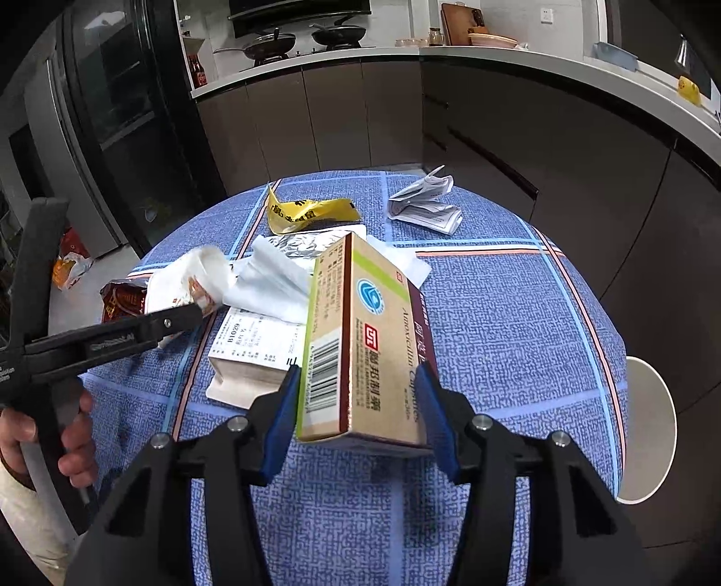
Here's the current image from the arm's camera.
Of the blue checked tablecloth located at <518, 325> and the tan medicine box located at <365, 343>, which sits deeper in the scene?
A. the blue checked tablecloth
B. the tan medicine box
A
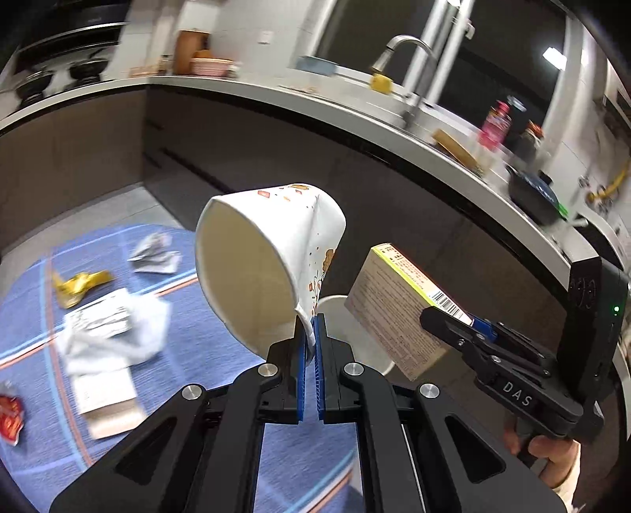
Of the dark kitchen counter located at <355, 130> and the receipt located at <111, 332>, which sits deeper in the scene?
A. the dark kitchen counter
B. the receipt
A
